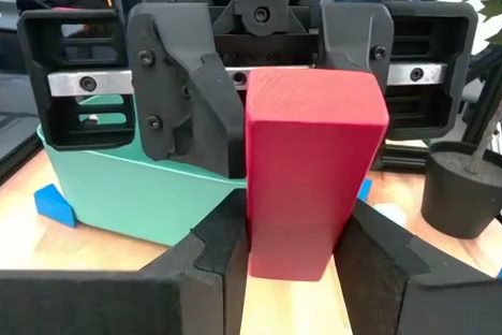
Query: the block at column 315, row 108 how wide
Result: about 25 mm
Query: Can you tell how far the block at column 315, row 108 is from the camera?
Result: about 64 mm
